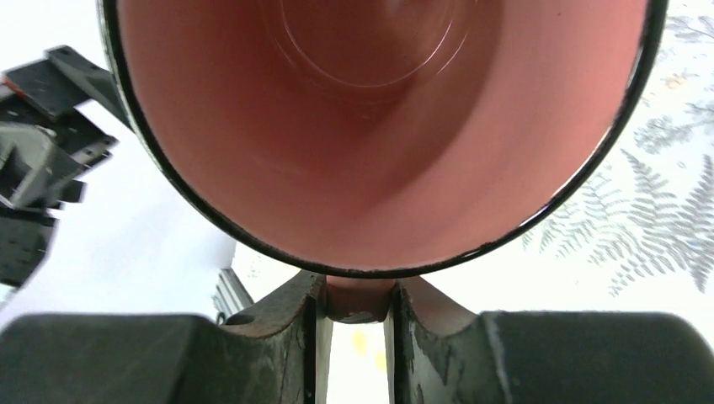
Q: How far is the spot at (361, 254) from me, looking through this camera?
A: 0.082 m.
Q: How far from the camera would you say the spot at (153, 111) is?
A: 0.067 m.
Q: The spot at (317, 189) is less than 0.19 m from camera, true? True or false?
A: True.
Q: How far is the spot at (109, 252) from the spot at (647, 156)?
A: 0.853 m.
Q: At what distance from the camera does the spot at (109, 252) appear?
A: 0.722 m.
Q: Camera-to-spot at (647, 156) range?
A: 0.231 m.
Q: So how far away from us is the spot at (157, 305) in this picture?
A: 0.805 m.
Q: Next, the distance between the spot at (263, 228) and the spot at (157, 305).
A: 0.873 m.
